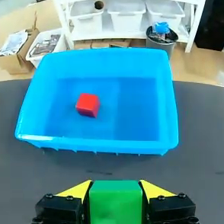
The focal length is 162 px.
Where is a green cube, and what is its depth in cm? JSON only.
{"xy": [115, 208], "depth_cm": 8.9}
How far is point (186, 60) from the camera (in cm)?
127.4
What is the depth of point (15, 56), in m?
1.089
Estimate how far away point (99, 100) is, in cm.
28.7
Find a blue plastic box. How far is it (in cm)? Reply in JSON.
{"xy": [33, 119], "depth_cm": 24.1}
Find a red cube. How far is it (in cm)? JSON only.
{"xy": [87, 104], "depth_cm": 25.1}
